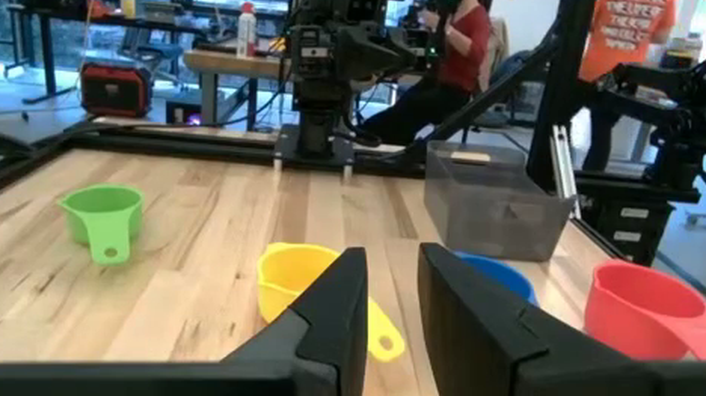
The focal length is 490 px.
From the camera's view, which way should the gripper move to reach the red cup at pixel (640, 291): right or left?
Right
If I slice the image with a vertical cut through the gripper, which piece, right or left, would not contain the red cup at pixel (640, 291)?
Left
